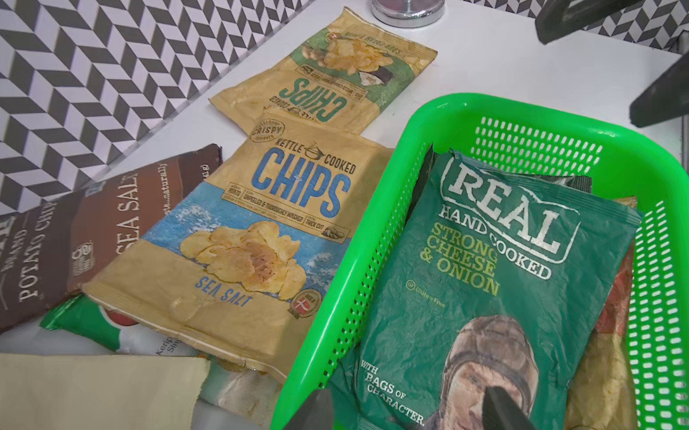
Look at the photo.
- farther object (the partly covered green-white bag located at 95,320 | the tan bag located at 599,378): the partly covered green-white bag
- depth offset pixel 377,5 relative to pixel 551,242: 354 mm
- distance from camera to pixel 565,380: 203 mm
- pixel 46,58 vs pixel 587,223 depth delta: 166 mm
